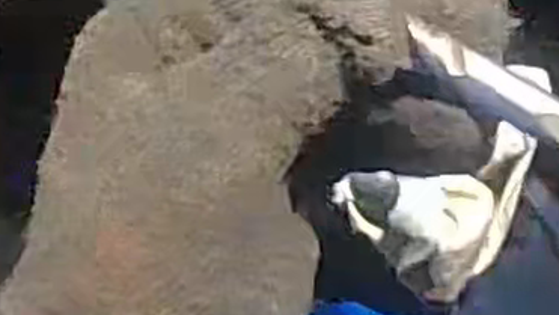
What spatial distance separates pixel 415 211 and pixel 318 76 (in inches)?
10.51

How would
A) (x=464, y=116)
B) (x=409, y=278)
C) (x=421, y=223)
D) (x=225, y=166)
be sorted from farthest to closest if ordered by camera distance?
(x=409, y=278), (x=421, y=223), (x=464, y=116), (x=225, y=166)

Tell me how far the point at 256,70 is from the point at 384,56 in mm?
30

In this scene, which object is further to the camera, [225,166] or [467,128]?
[467,128]

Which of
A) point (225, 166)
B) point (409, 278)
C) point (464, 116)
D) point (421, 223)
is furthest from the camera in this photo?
point (409, 278)

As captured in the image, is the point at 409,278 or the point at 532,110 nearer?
the point at 532,110

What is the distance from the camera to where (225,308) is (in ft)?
0.888

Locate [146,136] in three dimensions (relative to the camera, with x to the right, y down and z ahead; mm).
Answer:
(-31, -5, 260)

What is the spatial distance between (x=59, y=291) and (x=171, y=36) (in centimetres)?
6.9

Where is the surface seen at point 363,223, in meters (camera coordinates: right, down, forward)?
(0.043, 0.034, 0.554)

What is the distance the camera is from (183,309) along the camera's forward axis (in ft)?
0.867

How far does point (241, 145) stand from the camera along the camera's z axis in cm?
25.5

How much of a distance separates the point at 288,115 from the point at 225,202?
1.00 inches

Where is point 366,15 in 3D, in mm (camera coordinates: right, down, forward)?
(21, -33, 256)

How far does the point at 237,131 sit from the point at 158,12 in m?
0.046

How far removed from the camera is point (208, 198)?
25.6 cm

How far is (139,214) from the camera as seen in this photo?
0.853 ft

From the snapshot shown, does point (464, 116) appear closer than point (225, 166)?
No

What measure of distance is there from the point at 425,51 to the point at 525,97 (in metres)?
0.028

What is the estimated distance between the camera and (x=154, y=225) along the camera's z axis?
0.846 ft

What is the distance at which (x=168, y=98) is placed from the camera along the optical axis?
26.6 centimetres

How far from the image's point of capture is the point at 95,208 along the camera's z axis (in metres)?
0.265

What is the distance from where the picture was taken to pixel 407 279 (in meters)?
0.570
